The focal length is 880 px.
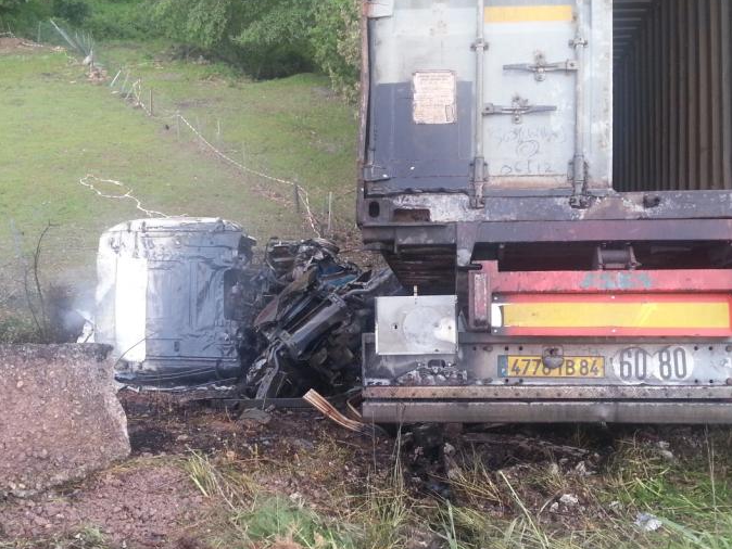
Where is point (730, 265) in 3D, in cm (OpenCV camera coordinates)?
(168, -4, 405)

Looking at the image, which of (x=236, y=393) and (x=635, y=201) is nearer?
(x=635, y=201)

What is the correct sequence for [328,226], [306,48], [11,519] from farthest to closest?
[306,48], [328,226], [11,519]

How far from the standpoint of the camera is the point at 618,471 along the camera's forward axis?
4.19 meters

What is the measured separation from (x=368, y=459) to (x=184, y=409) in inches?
56.9

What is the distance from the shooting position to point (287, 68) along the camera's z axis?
72.1 ft

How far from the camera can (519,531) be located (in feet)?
11.2

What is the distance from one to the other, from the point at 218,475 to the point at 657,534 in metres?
1.90

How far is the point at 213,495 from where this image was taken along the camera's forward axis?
3.73 m

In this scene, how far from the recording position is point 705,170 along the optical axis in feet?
18.1

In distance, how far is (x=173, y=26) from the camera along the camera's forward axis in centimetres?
2189

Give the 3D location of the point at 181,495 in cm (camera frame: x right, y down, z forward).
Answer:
(-78, 93, 370)

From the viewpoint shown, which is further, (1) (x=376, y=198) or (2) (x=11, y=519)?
(1) (x=376, y=198)

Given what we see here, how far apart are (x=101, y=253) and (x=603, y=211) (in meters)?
3.73

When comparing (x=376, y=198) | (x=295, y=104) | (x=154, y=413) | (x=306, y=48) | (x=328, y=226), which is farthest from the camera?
(x=306, y=48)

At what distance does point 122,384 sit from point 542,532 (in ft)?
11.3

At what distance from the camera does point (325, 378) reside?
235 inches

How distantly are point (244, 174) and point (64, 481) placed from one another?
9.05m

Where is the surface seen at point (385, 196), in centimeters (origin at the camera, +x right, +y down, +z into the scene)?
(9, -35, 399)

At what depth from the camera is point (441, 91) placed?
13.2 ft

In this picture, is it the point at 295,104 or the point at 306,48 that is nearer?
the point at 295,104

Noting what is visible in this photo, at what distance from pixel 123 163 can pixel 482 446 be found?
941cm

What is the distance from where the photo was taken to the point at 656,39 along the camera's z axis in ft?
22.3
